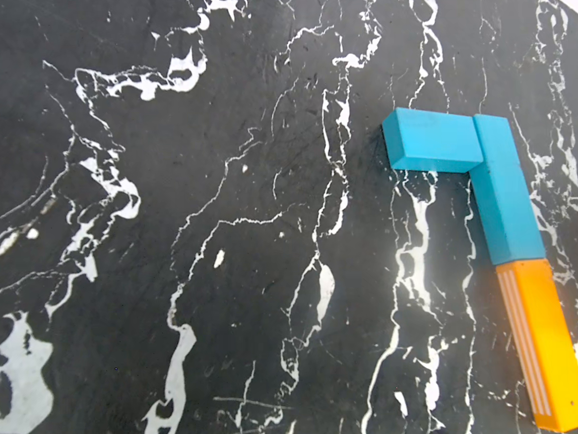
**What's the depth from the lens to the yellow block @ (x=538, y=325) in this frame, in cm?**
roughly 18.8 centimeters

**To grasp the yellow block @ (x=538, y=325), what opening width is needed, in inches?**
roughly 1.2 inches

